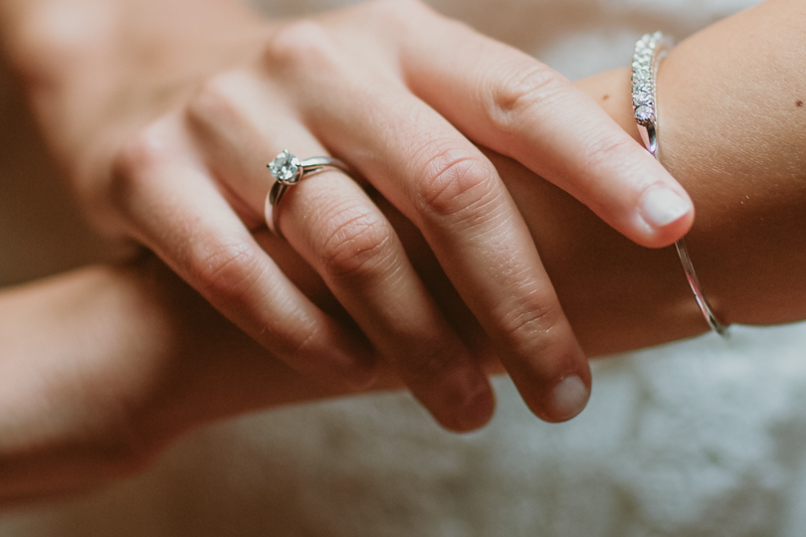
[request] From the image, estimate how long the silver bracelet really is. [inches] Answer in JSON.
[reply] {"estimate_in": 2.4}
